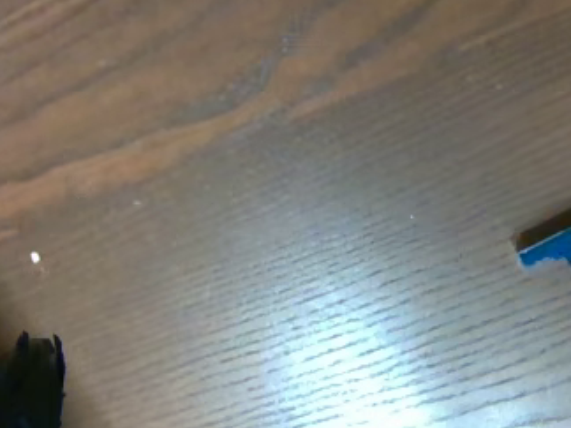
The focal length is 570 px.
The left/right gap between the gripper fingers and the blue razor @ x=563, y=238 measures 8.8 centimetres to the right.
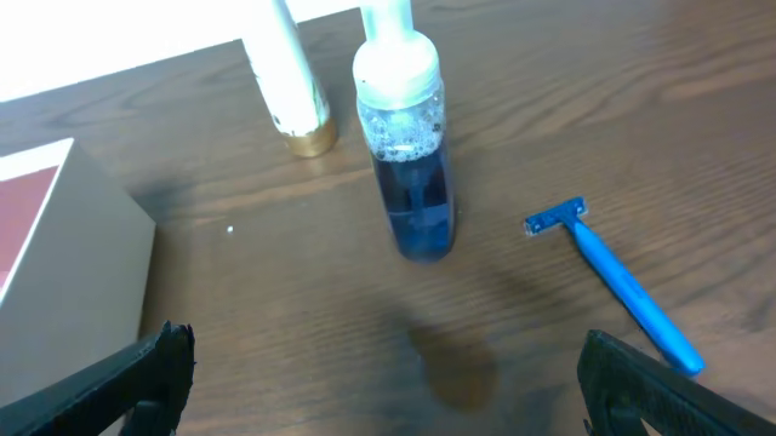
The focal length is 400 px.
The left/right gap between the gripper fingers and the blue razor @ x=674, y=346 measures 14.0 centimetres to the right.
